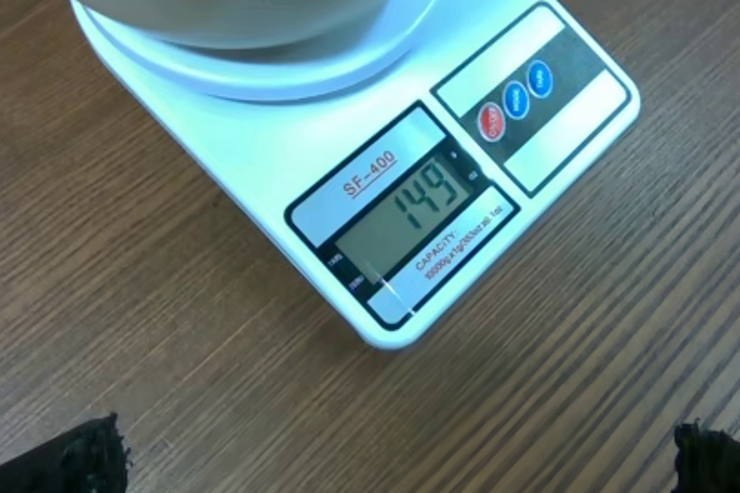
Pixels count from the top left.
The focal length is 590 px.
### distance left right from fingers to the flat white kitchen scale near column 537, row 91? A rough figure will do.
Measured sideways from the fingers, the position of the flat white kitchen scale near column 537, row 91 is 5 centimetres to the right.

### Is the gripper going to be short of the flat white kitchen scale near column 537, row 91 even after moving 30 centimetres in the direction it points?
No

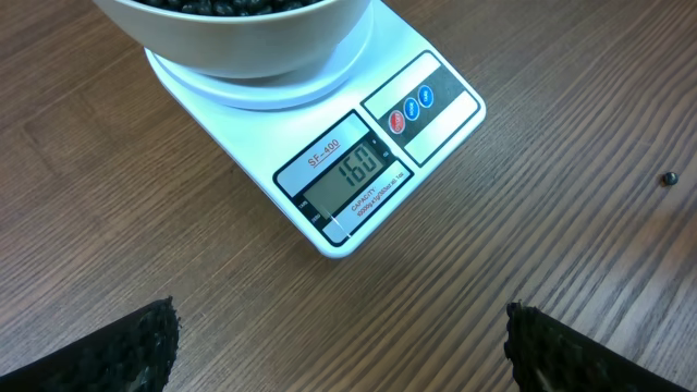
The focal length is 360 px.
### Is the gripper going to be short of the scale near column 359, row 163 even after moving 5 centimetres in the direction it points?
Yes

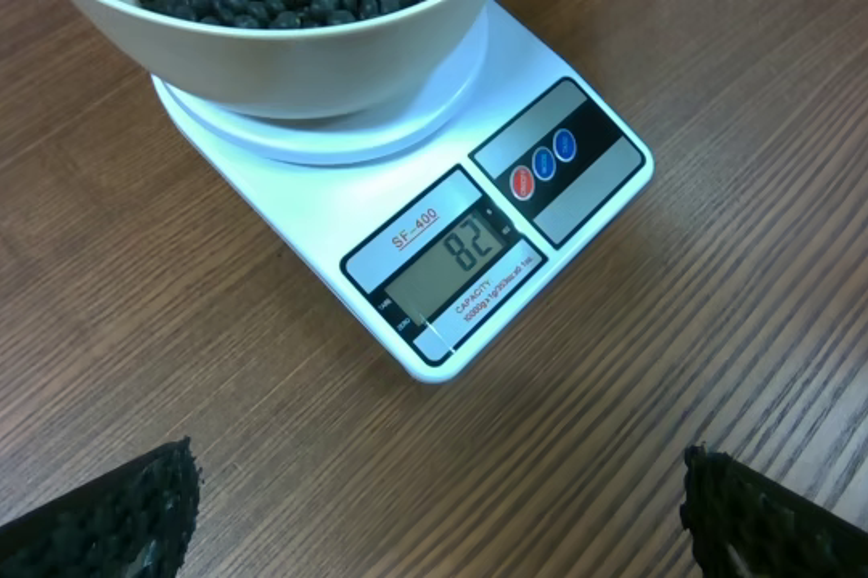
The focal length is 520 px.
### Is the gripper going to be short of the scale near column 579, row 153 even after moving 8.8 centimetres in the direction it points?
Yes

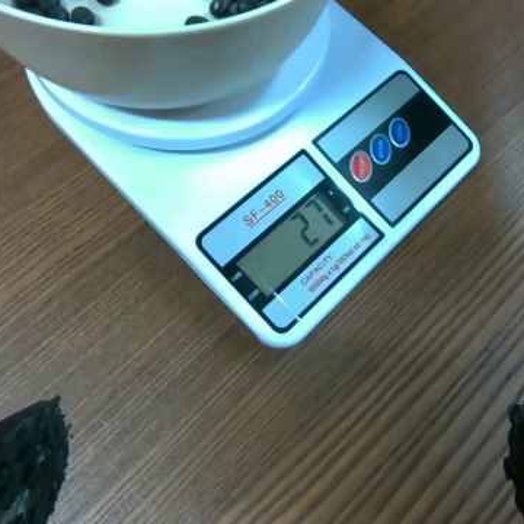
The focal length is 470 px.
### Is the gripper going to be short of the bowl near column 165, row 66 even after moving 5 centimetres in the direction it points?
Yes

